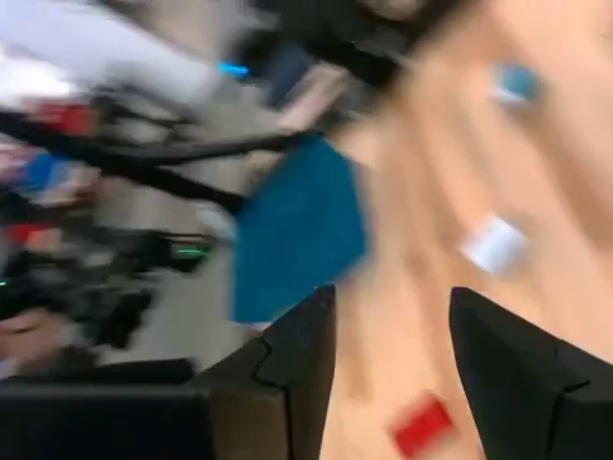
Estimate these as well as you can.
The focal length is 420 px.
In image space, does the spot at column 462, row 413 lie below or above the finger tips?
The spot at column 462, row 413 appears below the finger tips in the picture.

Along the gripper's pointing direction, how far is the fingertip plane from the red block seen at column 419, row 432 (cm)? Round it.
About 20cm, forward only.

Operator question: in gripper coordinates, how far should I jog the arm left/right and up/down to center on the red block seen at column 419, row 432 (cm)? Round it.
Go 5cm right and 25cm down.

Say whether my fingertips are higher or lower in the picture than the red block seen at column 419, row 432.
In the picture, the fingertips appear higher than the red block seen at column 419, row 432.

